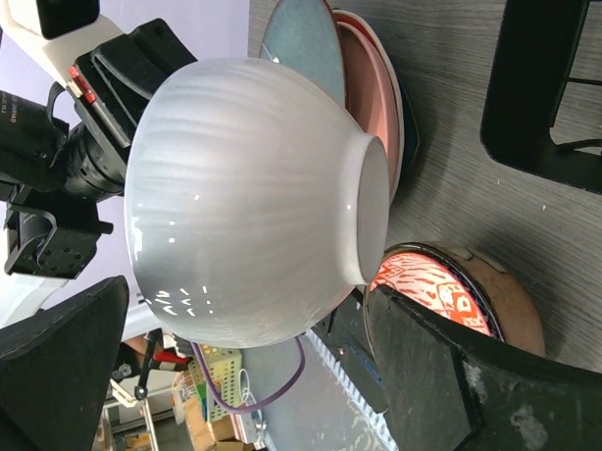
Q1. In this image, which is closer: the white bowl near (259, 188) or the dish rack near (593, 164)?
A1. The white bowl.

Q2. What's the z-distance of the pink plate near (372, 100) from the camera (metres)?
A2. Approximately 0.314 m.

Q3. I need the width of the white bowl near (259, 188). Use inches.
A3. Approximately 3.7 in.

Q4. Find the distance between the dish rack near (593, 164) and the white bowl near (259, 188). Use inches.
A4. Approximately 6.7 in.

